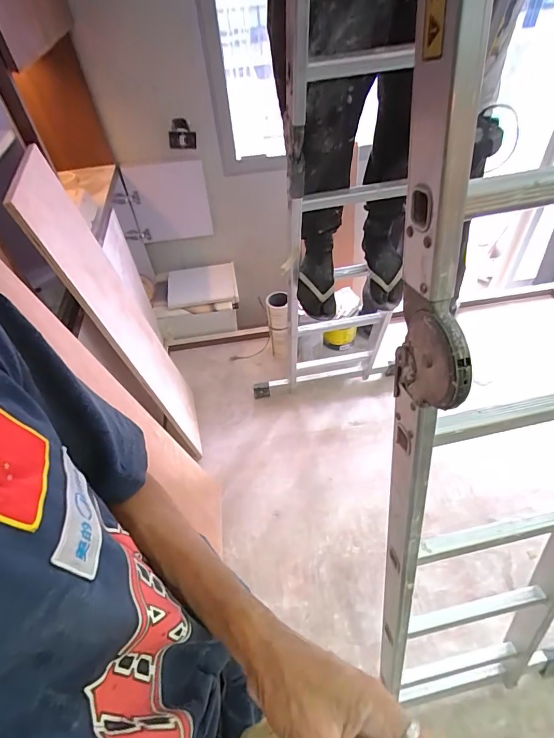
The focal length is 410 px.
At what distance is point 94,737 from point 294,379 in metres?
1.559

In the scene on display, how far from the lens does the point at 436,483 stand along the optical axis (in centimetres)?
156.7

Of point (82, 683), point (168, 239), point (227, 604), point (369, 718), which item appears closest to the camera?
point (82, 683)

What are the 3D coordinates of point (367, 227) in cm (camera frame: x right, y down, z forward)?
(26.2, -41.0, 117.7)

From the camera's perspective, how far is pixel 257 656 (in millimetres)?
272

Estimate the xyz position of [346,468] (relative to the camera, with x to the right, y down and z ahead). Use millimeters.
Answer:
(266, 382, 1567)

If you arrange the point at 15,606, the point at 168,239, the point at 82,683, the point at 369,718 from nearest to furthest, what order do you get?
the point at 15,606 < the point at 82,683 < the point at 369,718 < the point at 168,239

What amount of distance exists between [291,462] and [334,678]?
134.8 centimetres

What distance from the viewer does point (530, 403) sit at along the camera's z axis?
0.504 m

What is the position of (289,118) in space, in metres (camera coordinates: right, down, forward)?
(0.025, -0.487, 0.790)

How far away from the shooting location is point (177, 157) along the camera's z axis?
71.73 inches

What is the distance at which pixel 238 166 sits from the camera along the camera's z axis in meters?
1.902

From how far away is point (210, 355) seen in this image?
2168 millimetres

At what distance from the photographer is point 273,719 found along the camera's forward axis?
0.250 meters

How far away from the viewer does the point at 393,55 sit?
2.247ft

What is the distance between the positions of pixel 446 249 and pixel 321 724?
13.55 inches

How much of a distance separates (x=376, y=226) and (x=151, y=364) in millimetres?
889

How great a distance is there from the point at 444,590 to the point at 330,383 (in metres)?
0.901

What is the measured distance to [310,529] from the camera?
140.9cm

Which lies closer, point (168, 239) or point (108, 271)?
point (108, 271)

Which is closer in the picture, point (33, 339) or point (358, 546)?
point (33, 339)

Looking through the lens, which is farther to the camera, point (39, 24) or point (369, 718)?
point (39, 24)

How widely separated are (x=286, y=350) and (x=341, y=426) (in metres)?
0.537
